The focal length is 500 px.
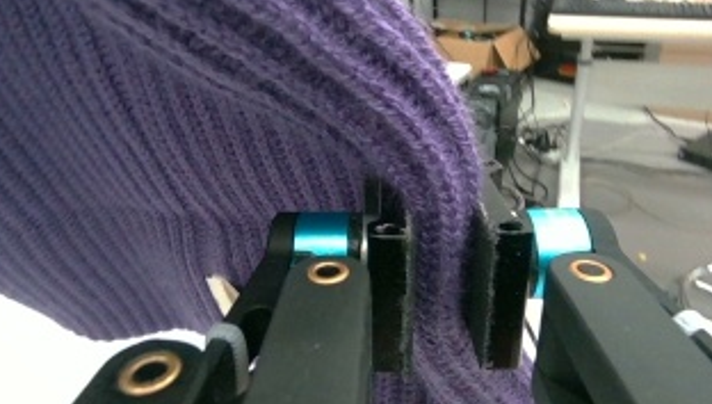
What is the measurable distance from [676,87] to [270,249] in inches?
71.80

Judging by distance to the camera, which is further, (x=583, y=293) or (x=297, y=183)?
(x=297, y=183)

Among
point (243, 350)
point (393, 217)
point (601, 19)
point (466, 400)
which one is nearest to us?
point (243, 350)

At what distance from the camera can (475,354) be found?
0.093 metres

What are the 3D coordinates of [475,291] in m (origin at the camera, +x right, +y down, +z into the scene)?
(0.022, 0.016, 0.090)

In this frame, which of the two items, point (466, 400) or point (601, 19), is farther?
point (601, 19)

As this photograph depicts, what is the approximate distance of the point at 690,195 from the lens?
1670 mm

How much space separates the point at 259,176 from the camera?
0.331 feet

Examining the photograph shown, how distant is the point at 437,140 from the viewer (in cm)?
8.0

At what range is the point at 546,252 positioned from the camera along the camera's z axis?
0.263ft

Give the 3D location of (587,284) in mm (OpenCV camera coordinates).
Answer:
(32, 11, 67)

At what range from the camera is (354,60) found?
7.1 centimetres

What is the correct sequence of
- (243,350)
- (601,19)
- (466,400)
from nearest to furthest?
(243,350)
(466,400)
(601,19)

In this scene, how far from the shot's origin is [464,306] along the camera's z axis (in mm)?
95

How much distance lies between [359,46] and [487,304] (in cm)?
4.8

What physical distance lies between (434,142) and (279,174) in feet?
0.110

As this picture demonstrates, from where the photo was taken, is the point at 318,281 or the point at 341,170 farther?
the point at 341,170

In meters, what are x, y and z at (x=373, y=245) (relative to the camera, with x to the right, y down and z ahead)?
(0.003, 0.007, 0.083)

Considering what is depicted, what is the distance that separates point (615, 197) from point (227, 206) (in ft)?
6.040

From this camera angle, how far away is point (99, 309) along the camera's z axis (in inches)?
6.82

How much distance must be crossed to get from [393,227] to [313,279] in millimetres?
20

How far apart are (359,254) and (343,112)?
0.080 ft

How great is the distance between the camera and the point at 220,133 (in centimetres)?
9.5
